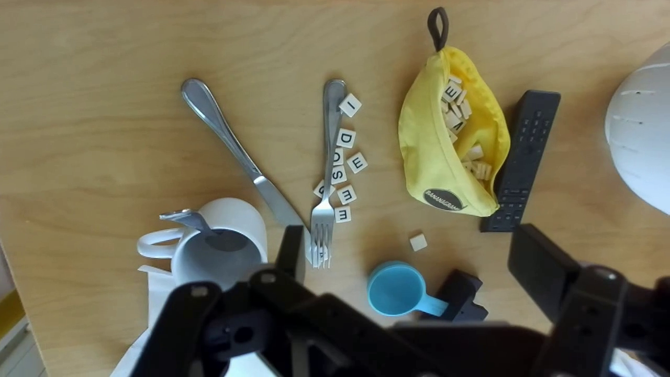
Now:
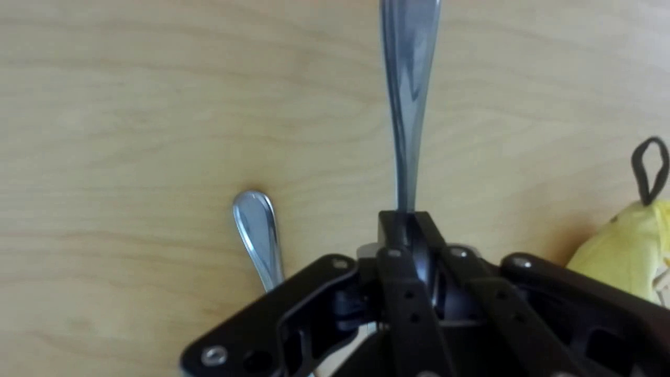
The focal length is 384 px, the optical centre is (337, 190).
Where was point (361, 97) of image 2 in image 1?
[258, 0]
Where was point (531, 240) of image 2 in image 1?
[383, 84]
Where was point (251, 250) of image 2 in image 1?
[203, 117]
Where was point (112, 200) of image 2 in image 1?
[104, 93]
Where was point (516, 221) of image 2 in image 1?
[372, 74]
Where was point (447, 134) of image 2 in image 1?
[319, 20]
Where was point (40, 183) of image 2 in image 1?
[51, 88]
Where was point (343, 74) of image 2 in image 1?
out of view
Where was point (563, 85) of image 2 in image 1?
out of view
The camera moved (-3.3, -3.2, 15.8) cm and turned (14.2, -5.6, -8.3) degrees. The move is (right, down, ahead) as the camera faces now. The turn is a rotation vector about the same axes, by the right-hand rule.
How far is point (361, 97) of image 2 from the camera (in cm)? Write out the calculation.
Match in image 1: (258, 0)
Lens distortion: small
Without the rotation = (258, 0) rotated by (-14.2, 5.6, 8.3) degrees = (320, 103)
Parallax in x = 320 - 361 = -41 px
Pixels from centre = 320 - 337 = -17 px
Depth = (focal length * move right - pixels from centre * move ahead) / parallax = (384 * (-3.3) - (-17) * 15.8) / (-41) = (-1267.2 - (-268.6)) / (-41) = -998.6 / (-41) = 24.4 cm
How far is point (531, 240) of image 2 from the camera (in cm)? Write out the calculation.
Match in image 1: (383, 84)
Lens distortion: small
Without the rotation = (383, 84) rotated by (-14.2, 5.6, 8.3) degrees = (427, 191)
Parallax in x = 427 - 531 = -104 px
Pixels from centre = 427 - 337 = 90 px
Depth = (focal length * move right - pixels from centre * move ahead) / parallax = (384 * (-3.3) - 90 * 15.8) / (-104) = (-1267.2 - 1422) / (-104) = -2689.2 / (-104) = 25.9 cm
